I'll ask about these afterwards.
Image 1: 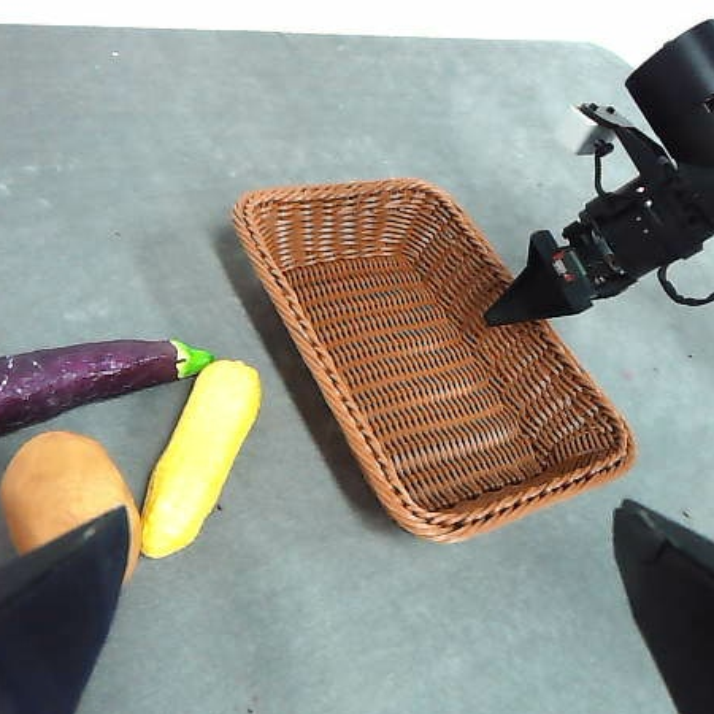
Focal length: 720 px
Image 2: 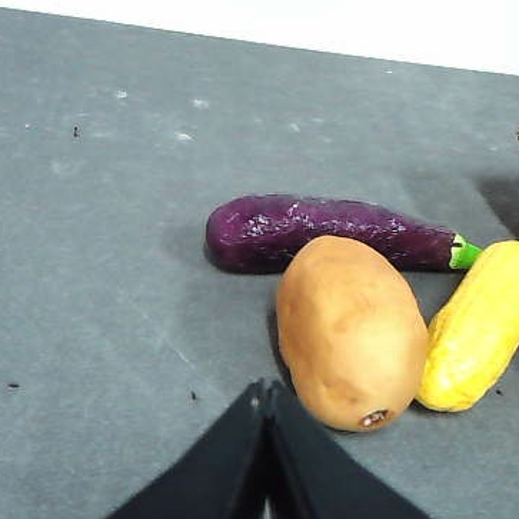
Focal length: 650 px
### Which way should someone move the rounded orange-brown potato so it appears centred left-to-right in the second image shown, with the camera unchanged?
left

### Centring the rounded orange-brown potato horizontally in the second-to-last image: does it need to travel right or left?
right

